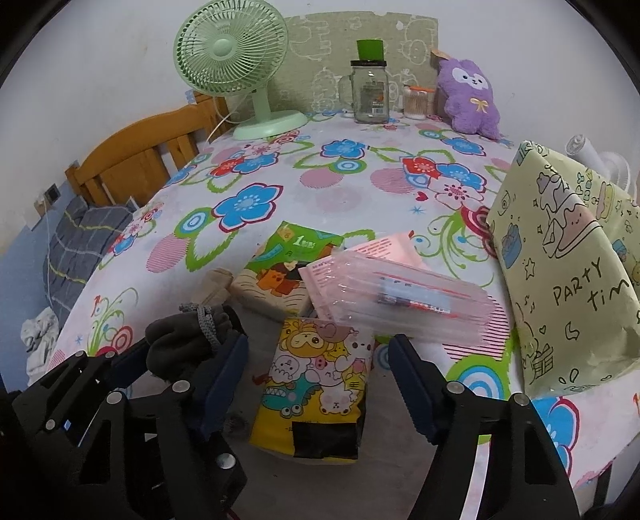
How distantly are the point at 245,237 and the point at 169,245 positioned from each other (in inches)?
3.81

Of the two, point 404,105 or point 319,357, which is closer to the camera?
point 319,357

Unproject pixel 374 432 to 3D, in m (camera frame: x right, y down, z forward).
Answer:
(0.030, 0.084, 0.109)

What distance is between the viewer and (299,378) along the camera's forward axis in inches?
4.41

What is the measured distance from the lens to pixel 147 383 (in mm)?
135

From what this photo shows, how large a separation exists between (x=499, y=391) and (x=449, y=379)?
3.7 centimetres

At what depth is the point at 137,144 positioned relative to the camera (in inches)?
22.51

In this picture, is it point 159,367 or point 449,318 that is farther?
point 449,318

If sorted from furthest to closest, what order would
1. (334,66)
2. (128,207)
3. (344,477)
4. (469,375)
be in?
(128,207) > (334,66) > (469,375) > (344,477)

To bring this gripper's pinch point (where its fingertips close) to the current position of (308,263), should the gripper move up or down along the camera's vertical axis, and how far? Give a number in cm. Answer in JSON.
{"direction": "up", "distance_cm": 4.4}

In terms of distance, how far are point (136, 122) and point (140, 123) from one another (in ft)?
0.103

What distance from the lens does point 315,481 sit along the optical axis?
95 millimetres

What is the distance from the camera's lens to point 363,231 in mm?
211

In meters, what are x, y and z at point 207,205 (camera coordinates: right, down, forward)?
(-0.139, -0.087, 0.280)

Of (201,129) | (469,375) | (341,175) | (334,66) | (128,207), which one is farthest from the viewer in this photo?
(128,207)

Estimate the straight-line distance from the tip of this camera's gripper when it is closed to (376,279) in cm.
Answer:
4.6

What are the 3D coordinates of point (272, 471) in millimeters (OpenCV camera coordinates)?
(-24, 106, 99)

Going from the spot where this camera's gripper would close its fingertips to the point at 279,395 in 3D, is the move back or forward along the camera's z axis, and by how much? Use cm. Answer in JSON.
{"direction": "back", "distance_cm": 2.2}

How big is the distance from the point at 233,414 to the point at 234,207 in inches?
8.61

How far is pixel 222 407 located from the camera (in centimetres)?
7.7

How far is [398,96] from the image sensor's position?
0.470 metres

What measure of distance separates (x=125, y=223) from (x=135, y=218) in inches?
21.18

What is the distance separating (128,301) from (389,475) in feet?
0.849

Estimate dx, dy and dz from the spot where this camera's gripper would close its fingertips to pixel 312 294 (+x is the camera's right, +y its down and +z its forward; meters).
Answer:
(-0.004, -0.025, 0.016)

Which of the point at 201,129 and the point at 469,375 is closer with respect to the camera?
the point at 469,375

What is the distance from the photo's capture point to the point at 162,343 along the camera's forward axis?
0.110 meters

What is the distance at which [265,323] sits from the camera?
0.534 ft
